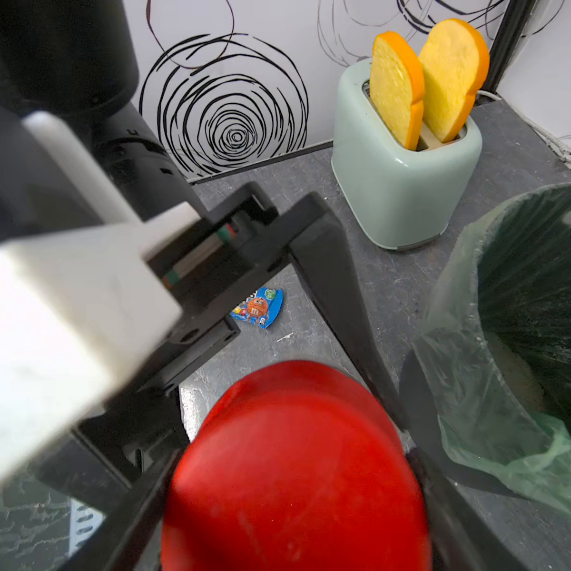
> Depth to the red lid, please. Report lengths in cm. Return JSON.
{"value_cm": 7.3}
